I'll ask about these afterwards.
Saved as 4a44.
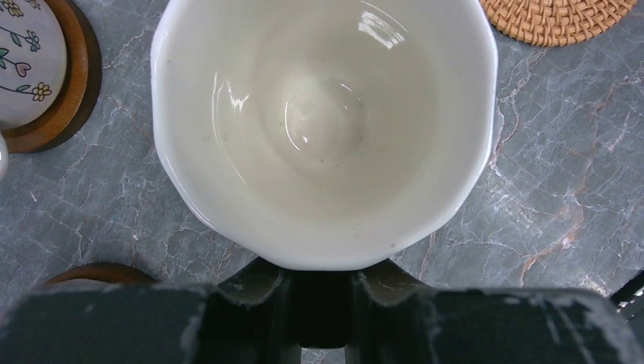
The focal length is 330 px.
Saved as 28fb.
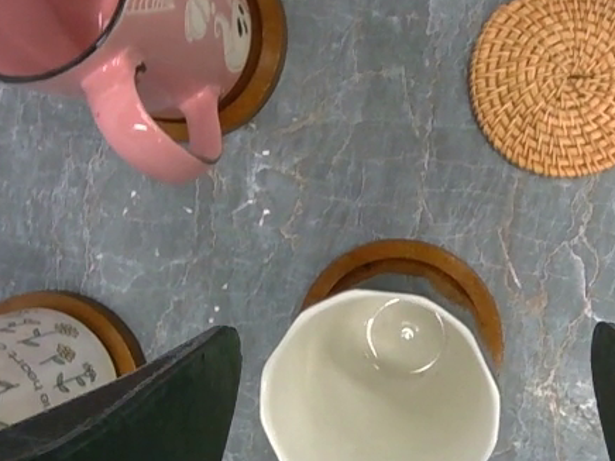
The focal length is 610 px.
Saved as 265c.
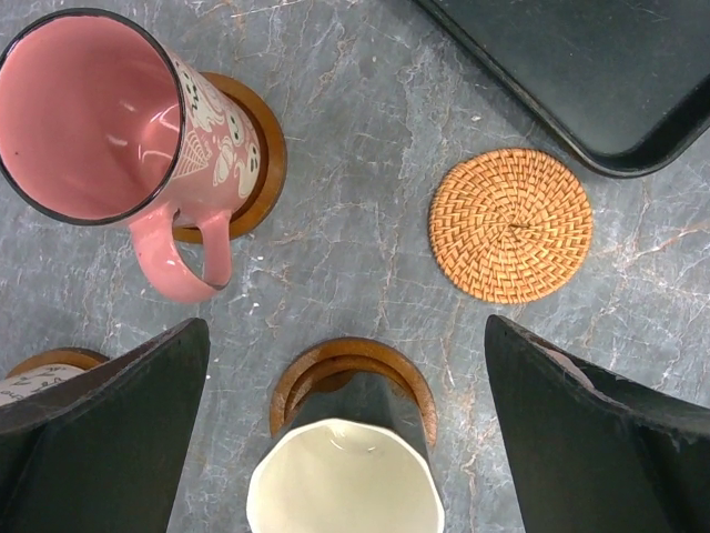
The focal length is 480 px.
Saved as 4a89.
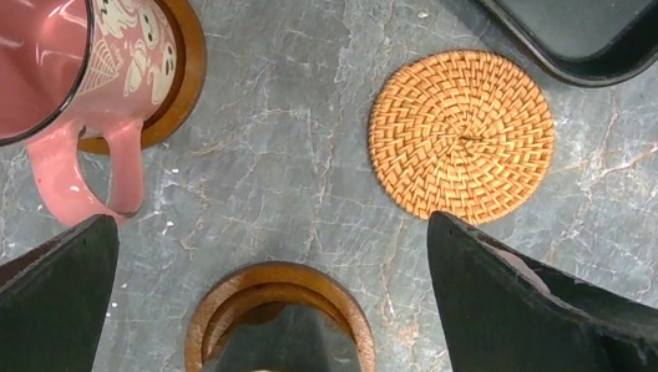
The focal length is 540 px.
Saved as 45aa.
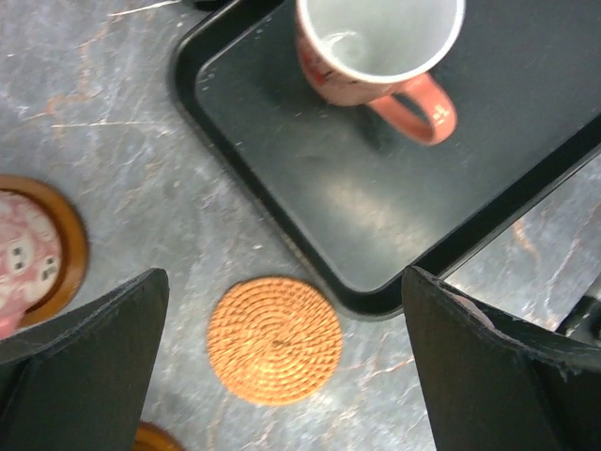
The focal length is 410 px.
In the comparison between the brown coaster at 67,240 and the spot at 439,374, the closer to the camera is the spot at 439,374.
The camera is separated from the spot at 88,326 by 91 millimetres.
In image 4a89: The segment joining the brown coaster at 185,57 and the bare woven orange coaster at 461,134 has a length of 157 millimetres.
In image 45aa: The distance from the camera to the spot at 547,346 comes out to 80 millimetres.
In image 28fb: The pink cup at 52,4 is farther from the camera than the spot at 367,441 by 51 millimetres.
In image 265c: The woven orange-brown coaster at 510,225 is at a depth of 298 millimetres.
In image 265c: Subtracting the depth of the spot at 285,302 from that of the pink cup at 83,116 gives -78 millimetres.
